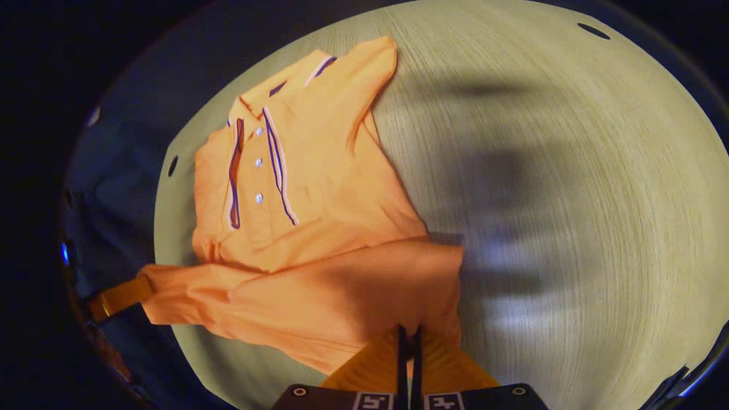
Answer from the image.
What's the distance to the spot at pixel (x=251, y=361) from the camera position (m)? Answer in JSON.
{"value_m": 0.198}
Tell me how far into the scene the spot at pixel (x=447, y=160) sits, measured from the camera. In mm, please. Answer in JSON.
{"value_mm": 149}
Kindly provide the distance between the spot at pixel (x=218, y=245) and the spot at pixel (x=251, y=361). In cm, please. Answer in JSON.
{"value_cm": 15.9}
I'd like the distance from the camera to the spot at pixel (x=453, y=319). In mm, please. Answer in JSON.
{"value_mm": 119}
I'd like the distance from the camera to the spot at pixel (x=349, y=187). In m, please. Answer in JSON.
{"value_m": 0.166}
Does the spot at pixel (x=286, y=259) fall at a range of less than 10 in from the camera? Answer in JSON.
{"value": true}
